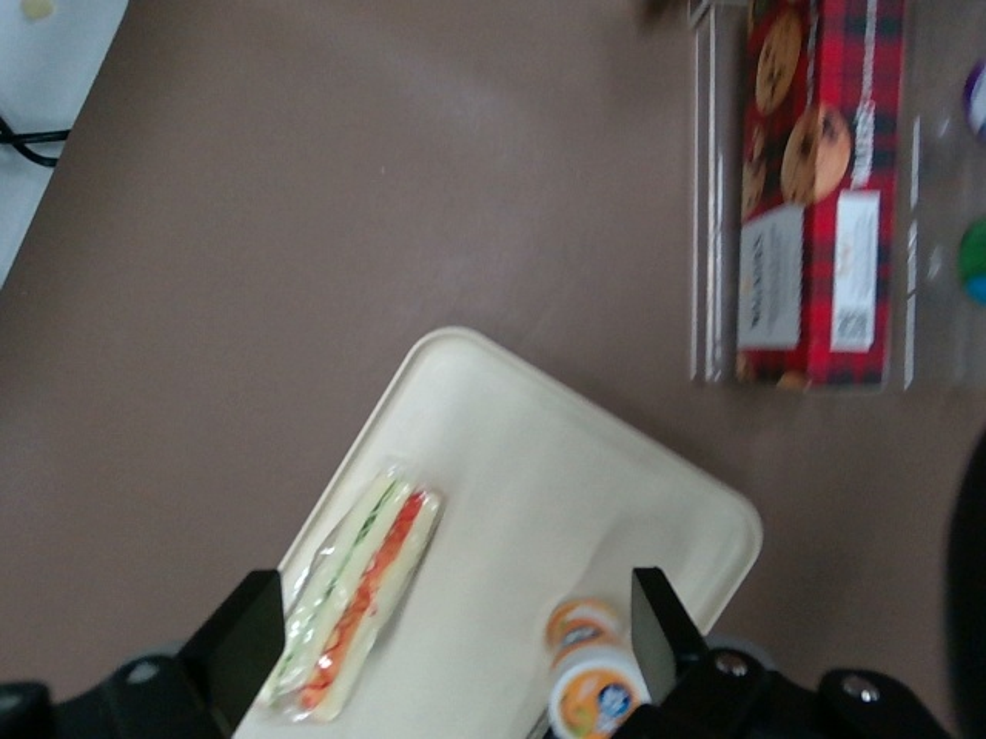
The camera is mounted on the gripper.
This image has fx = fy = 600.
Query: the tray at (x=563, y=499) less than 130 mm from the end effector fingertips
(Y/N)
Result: N.
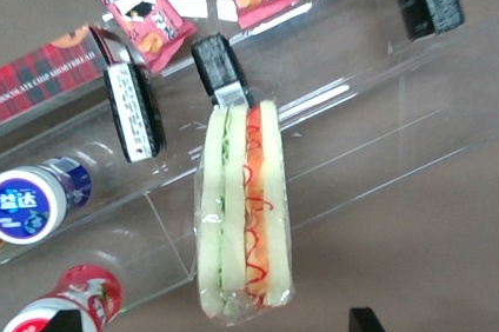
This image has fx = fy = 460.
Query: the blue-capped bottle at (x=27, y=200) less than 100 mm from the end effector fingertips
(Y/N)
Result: N.
